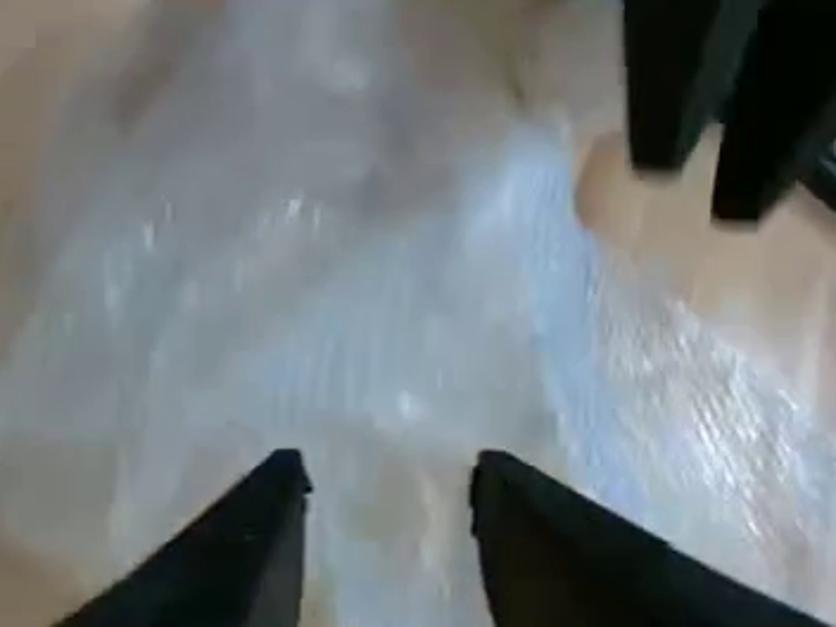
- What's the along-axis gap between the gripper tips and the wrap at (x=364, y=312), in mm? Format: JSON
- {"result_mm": 227}
